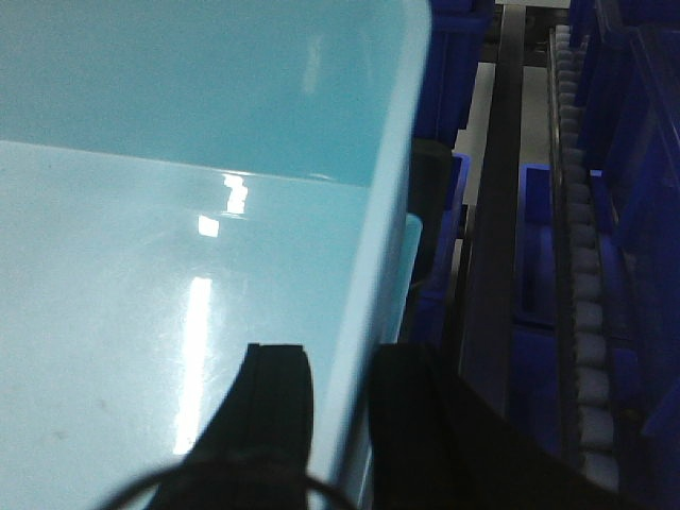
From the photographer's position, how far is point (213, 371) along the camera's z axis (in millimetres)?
212

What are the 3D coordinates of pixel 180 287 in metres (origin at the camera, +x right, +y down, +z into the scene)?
(-0.065, 0.020, 0.214)

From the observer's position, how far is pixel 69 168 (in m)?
0.221

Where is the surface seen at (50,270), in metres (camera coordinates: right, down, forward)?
(-0.114, 0.013, 0.209)

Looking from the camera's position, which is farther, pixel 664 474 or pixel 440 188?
pixel 440 188

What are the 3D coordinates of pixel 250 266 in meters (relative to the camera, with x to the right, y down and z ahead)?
(-0.038, 0.012, 0.223)

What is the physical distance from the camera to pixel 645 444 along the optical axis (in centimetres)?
38.4

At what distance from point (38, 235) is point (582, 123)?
625 mm

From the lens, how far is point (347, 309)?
0.358ft

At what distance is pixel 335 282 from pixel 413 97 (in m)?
0.112

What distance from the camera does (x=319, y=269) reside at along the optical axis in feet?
0.768

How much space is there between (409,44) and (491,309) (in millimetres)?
333

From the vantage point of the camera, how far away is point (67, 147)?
224 millimetres

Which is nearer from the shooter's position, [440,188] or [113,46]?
[113,46]

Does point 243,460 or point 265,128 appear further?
point 265,128

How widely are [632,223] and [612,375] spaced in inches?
5.27

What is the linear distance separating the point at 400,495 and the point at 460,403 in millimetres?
23

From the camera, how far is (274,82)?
22.7cm

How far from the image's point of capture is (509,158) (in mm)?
596

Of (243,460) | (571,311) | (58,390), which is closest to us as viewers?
(243,460)

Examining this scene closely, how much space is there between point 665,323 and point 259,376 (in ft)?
1.250

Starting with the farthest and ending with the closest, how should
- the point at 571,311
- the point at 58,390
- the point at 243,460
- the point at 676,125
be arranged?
the point at 571,311, the point at 676,125, the point at 58,390, the point at 243,460

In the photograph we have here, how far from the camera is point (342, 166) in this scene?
248mm
